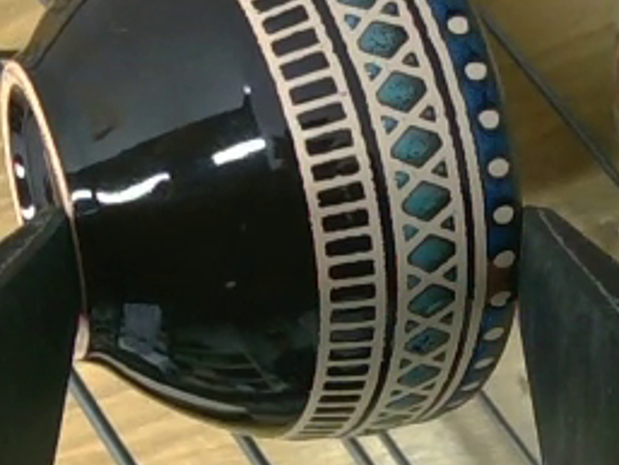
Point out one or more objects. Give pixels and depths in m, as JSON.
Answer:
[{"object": "dark bowl", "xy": [263, 222], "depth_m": 0.137}]

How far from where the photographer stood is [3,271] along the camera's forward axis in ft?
0.387

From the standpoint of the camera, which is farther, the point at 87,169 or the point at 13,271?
the point at 87,169

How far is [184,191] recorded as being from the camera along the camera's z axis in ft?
0.451

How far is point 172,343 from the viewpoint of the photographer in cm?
14.8

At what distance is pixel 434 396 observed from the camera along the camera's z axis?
0.160 metres

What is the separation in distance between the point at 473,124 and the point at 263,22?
1.34 inches

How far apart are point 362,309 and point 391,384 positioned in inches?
0.68

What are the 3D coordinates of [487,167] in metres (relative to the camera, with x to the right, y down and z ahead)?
(0.026, -0.010, 0.139)

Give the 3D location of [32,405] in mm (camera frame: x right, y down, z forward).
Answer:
(-35, 22, 125)

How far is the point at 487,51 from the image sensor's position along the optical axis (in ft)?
0.462

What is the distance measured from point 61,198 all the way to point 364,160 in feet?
0.152

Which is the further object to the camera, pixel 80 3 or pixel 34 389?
pixel 80 3

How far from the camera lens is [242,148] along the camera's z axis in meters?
0.135

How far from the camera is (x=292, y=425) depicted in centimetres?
15.9

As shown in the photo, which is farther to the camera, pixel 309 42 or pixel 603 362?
pixel 309 42

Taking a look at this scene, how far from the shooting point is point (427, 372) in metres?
0.153

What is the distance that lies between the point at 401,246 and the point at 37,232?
51mm
